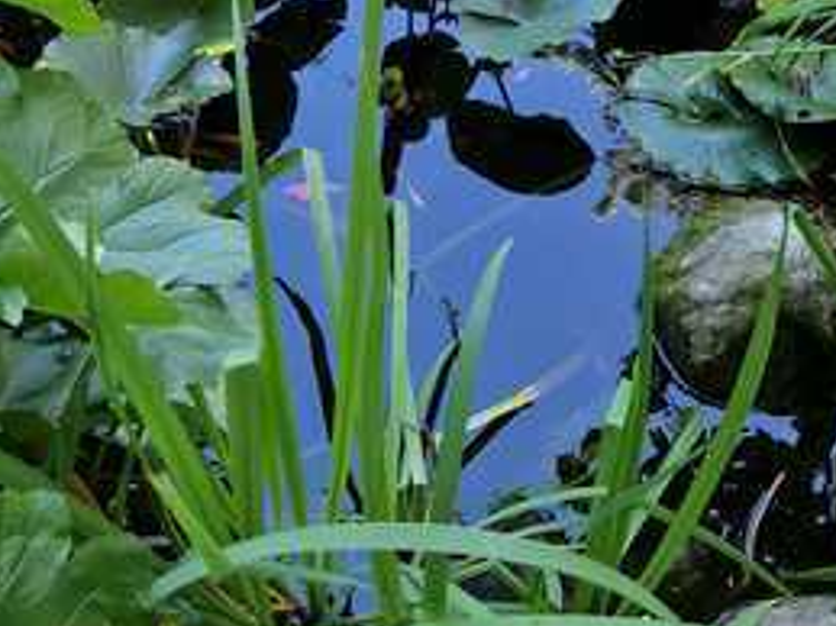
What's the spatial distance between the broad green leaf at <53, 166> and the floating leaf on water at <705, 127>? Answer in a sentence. The vector from the broad green leaf at <53, 166> to the floating leaf on water at <705, 127> has a length of 116.2 cm.
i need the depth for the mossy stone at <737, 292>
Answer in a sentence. The camera is separated from the mossy stone at <737, 292> by 292.4 cm.
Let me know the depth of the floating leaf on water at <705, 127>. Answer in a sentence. The distance between the lens and the floating leaf on water at <705, 127> is 320.8 cm.
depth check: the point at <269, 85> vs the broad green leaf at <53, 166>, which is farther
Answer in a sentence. Of the point at <269, 85> and the broad green leaf at <53, 166>, the one farther from the camera is the point at <269, 85>.
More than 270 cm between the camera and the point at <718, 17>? yes
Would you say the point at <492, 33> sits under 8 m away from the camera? yes
